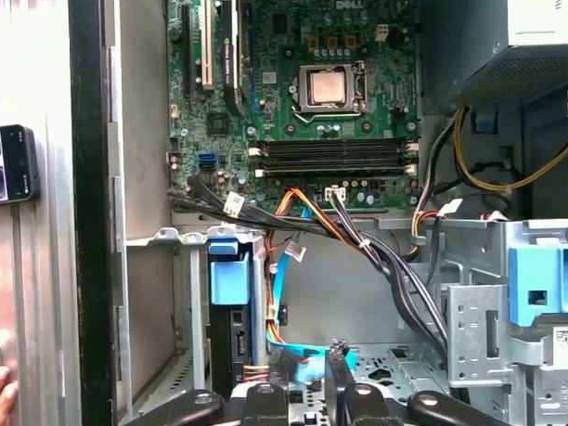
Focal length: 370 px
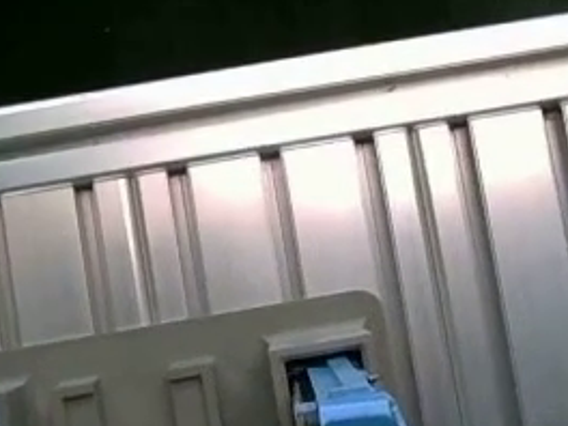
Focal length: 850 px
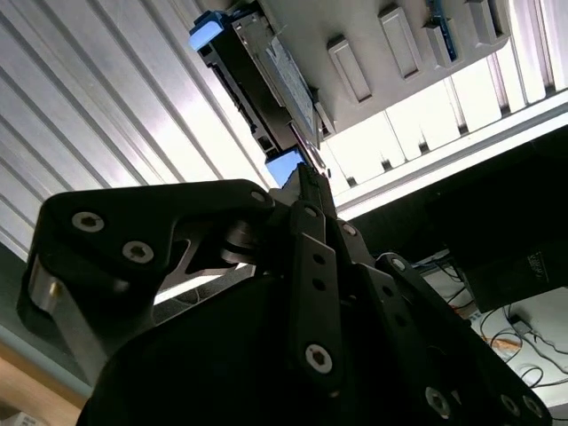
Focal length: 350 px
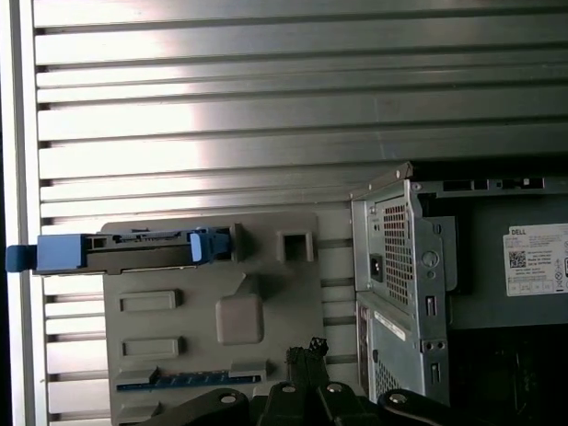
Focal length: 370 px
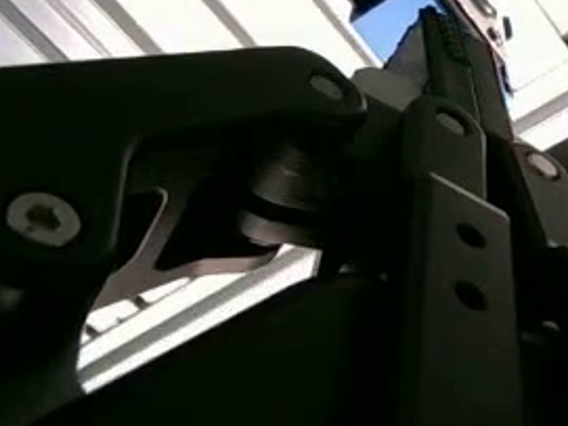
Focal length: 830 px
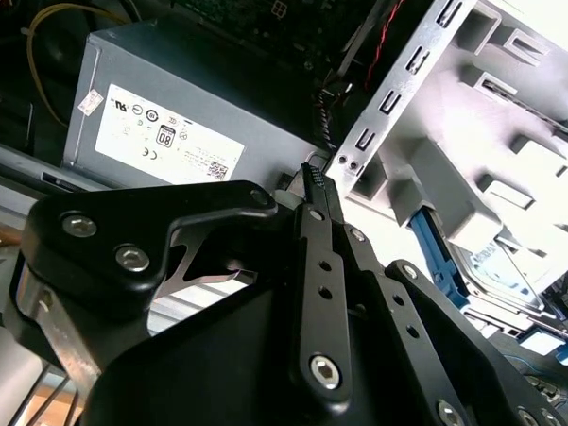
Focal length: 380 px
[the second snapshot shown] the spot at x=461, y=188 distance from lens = 0.36 metres
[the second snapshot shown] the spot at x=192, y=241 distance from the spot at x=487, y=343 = 0.13 metres
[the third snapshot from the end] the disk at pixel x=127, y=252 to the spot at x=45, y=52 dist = 0.29 metres
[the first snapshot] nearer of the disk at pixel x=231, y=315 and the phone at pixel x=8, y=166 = The disk
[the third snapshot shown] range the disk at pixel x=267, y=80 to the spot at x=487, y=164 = 1.36 metres
